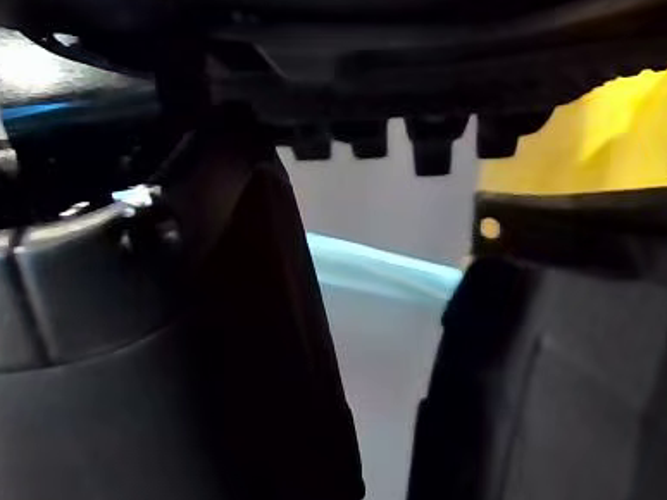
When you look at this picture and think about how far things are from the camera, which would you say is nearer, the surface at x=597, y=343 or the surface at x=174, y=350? The surface at x=174, y=350
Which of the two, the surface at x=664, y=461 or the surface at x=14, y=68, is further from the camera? The surface at x=664, y=461
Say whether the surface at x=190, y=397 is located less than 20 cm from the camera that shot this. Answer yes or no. Yes
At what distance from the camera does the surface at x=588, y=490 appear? Approximately 9.9 cm
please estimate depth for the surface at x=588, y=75 Approximately 7.0 cm
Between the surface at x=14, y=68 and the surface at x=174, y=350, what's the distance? Approximately 4.0 cm
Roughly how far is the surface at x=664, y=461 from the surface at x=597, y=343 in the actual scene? Approximately 4.1 cm
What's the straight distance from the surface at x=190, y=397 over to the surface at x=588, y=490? Approximately 7.6 cm
